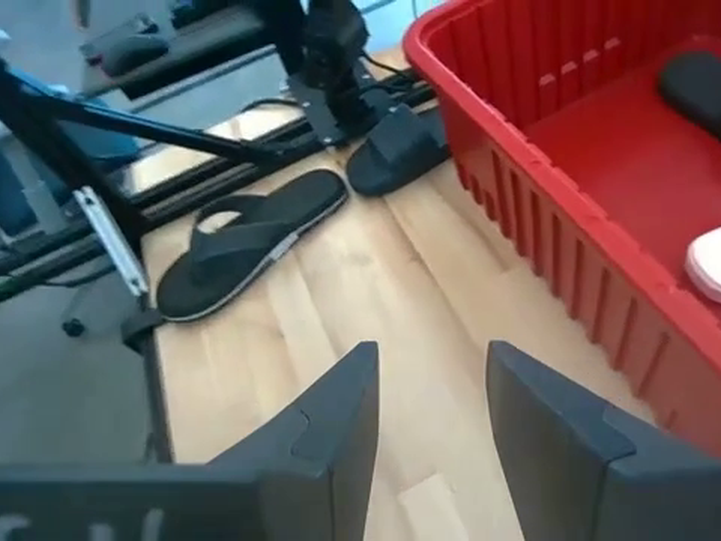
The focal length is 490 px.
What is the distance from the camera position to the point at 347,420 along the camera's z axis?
0.07 m

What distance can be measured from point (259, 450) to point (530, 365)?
0.05 meters

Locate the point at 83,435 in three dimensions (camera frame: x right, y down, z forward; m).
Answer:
(-0.885, 0.527, 1.609)

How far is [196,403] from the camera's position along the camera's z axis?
1.803 feet

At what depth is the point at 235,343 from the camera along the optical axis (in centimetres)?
58.1

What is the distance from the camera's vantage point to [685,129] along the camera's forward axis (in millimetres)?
559

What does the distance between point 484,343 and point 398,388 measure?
0.10 m

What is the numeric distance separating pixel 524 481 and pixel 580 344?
16.59 inches

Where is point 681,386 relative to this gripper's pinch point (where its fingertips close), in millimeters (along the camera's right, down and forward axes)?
(207, 63, 217)

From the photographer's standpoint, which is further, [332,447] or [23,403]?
[23,403]

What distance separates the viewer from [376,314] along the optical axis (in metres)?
0.55

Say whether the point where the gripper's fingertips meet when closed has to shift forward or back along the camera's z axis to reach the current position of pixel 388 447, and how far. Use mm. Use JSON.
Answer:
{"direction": "forward", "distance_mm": 354}

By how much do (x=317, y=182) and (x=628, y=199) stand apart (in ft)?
1.29

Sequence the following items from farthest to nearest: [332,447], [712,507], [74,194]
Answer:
[74,194], [332,447], [712,507]

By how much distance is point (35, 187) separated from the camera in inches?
51.79

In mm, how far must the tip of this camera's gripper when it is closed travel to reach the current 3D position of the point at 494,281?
444

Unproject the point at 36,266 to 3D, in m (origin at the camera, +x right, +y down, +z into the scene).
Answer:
(-0.472, -0.005, 0.741)

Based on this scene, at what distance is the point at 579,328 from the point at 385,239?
25.0cm

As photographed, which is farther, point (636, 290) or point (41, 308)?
point (41, 308)

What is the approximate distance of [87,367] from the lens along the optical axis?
1.77 meters

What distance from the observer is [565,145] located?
60.2cm

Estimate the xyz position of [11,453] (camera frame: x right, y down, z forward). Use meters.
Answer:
(-1.132, 0.594, 1.647)

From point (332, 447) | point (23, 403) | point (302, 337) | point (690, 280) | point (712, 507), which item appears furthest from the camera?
point (23, 403)

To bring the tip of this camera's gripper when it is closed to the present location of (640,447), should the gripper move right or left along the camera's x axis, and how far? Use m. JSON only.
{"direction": "right", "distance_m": 0.018}

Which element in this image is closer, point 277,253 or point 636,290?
point 636,290

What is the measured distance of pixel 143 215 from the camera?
2.416 ft

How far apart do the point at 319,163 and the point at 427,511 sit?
492mm
